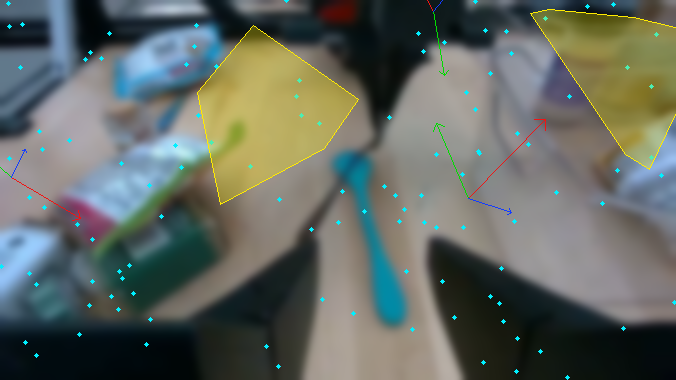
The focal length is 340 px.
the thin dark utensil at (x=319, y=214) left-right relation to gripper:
left
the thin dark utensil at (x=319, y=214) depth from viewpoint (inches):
11.2
